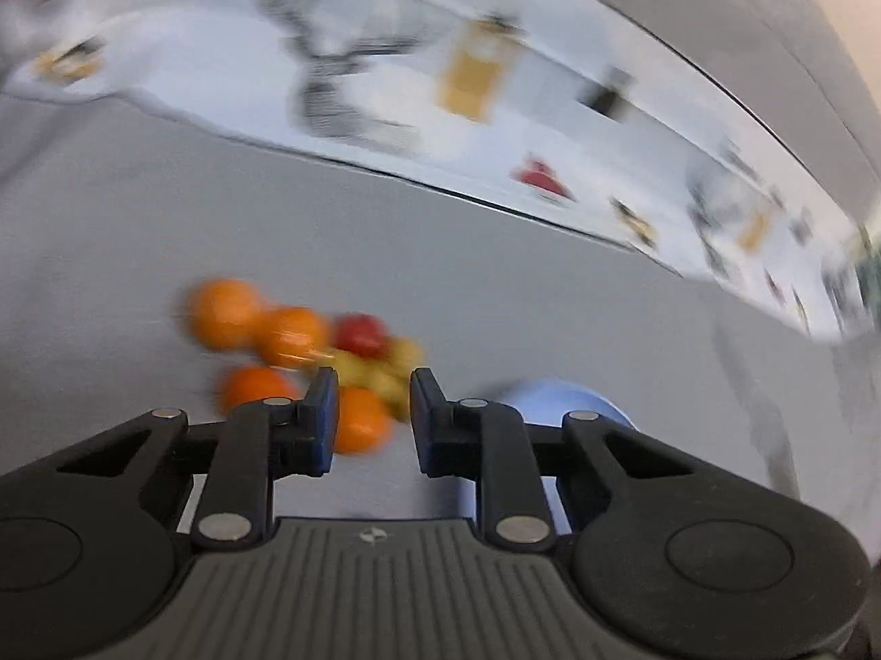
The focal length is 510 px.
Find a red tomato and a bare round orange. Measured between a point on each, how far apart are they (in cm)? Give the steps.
Red tomato: at (362, 335), depth: about 30.4 cm
Bare round orange: at (365, 424), depth: about 26.3 cm
Difference across the image: about 4.3 cm
Depth difference = 30.4 - 26.3 = 4.1 cm
Distance = sqrt(difference across the image^2 + depth difference^2) = sqrt(4.3^2 + 4.1^2) = 5.9 cm
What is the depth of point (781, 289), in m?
0.723
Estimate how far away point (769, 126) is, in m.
0.581
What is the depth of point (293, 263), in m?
0.333
